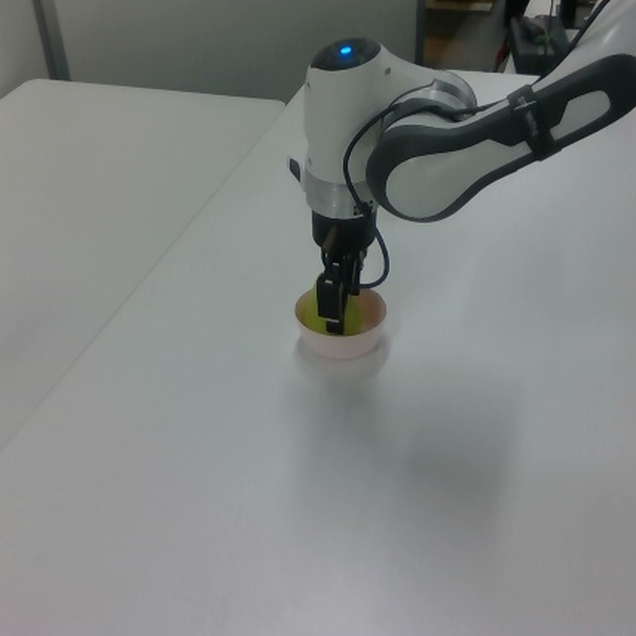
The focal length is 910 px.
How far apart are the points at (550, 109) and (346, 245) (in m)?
0.295
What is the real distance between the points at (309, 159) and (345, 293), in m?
0.176
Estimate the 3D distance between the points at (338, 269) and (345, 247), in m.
0.033
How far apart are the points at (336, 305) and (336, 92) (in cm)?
25.4
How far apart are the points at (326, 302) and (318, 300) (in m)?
0.009
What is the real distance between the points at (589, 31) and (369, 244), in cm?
33.4
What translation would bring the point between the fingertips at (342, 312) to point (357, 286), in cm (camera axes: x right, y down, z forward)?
2.0, -3.4, 1.3
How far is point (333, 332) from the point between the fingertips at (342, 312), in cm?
5.0
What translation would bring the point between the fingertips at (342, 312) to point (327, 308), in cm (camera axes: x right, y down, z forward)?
-2.3, -0.6, -7.2
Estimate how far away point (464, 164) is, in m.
0.819
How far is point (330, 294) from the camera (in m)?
1.023
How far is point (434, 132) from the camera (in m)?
0.824
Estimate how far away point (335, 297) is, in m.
1.023
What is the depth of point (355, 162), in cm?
93.7
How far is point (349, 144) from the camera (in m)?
0.917
